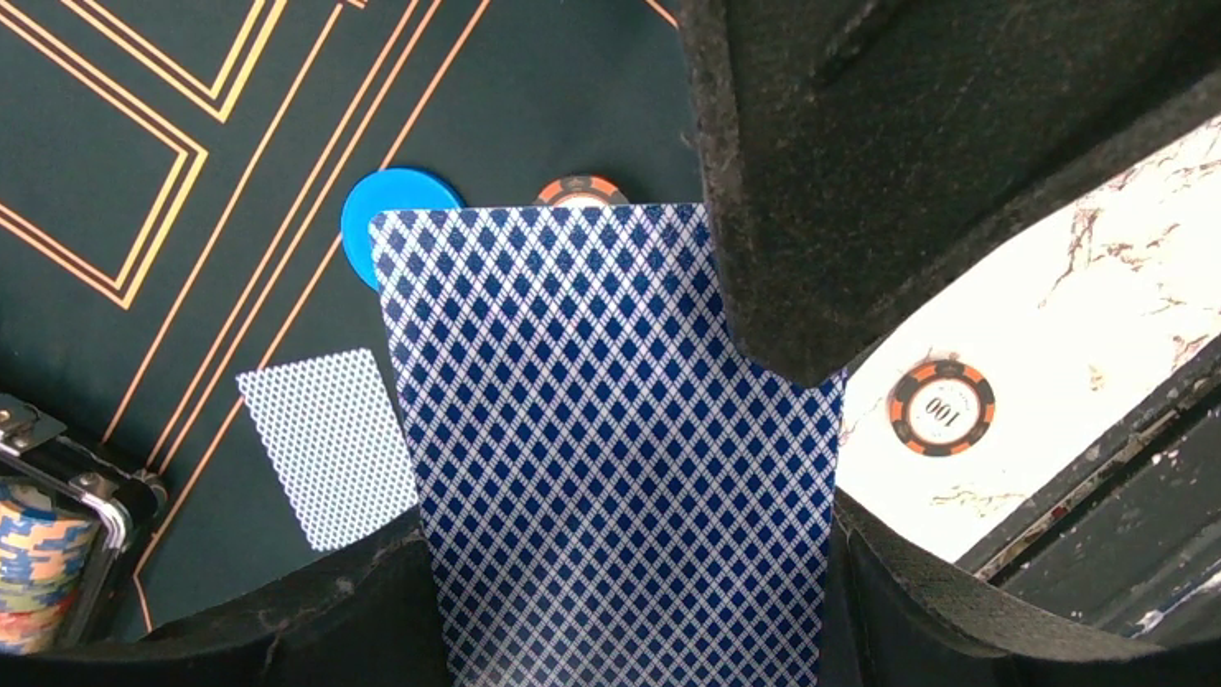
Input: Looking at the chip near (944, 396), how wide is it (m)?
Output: approximately 0.041 m
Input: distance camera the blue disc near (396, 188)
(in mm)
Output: approximately 262 mm
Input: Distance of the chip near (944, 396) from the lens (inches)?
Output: approximately 10.9 in
